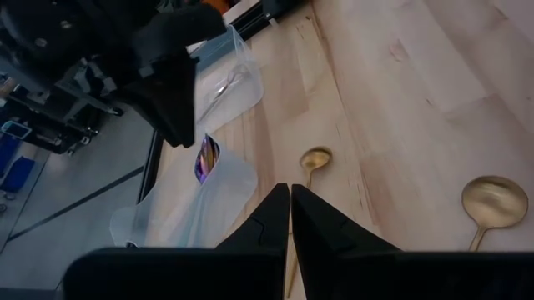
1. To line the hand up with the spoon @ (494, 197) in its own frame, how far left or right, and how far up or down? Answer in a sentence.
Shift 16.2 cm right and 4.6 cm down.
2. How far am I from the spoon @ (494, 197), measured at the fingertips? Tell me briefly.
18.8 cm, roughly.
